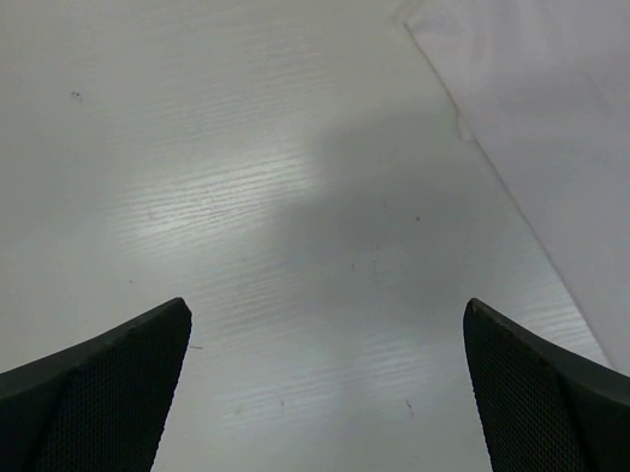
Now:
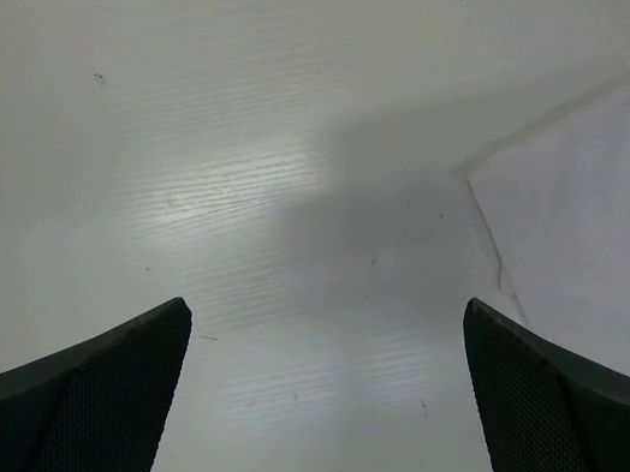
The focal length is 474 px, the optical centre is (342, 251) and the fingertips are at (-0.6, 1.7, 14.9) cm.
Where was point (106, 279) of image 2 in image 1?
[91, 291]
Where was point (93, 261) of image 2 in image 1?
[78, 274]
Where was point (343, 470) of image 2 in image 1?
out of view
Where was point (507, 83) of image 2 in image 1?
[481, 83]
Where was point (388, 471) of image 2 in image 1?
out of view
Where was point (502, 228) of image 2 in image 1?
[487, 226]
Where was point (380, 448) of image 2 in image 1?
[369, 450]
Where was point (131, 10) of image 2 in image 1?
[107, 28]
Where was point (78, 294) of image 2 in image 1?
[65, 307]
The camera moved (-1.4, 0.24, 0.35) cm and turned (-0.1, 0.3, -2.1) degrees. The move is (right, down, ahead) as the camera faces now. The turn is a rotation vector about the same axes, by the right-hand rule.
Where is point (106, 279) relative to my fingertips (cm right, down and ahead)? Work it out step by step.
Match in image 1: (91, 291)
Lens distortion: small
Without the rotation = (91, 291) rotated by (0.1, -0.3, 2.1) degrees = (87, 281)
Parallax in x = 87 − 106 = -19 px
Pixels from centre = 87 − 342 = -255 px
Depth = (focal length × move right − pixels from centre × move ahead) ÷ parallax = (474 × (-1.4) − (-255) × 0.35) ÷ (-19) = (-663.6 − (-89.25)) ÷ (-19) = -574.35 ÷ (-19) = 30.2 cm
Right of the camera = (x − centre x) × depth ÷ focal length = (106 − 342) × 30.2 ÷ 474 = -15.0 cm
Down from the camera = (y − centre y) × depth ÷ focal length = (279 − 251) × 30.2 ÷ 474 = 1.8 cm
Offset = (right, down, depth) − fingertips = (-15.0, 1.8, 30.2) − (-0.6, 1.7, 14.9) = (-14.4, 0.1, 15.3) cm
Would the fingertips close on that exact spot? no
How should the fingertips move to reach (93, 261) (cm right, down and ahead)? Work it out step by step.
Match in image 1: (78, 274)
Lens distortion: small
Without the rotation = (78, 274) rotated by (0.1, -0.3, 2.1) degrees = (74, 263)
Parallax in x = 74 − 93 = -19 px
Pixels from centre = 74 − 342 = -268 px
Depth = (focal length × move right − pixels from centre × move ahead) ÷ parallax = (474 × (-1.4) − (-268) × 0.35) ÷ (-19) = (-663.6 − (-93.8)) ÷ (-19) = -569.8 ÷ (-19) = 30.0 cm
Right of the camera = (x − centre x) × depth ÷ focal length = (93 − 342) × 30.0 ÷ 474 = -15.8 cm
Down from the camera = (y − centre y) × depth ÷ focal length = (261 − 251) × 30.0 ÷ 474 = 0.6 cm
Offset = (right, down, depth) − fingertips = (-15.8, 0.6, 30.0) − (-0.6, 1.7, 14.9) = (-15.2, -1.1, 15.1) cm
Would the fingertips close on that exact spot? no
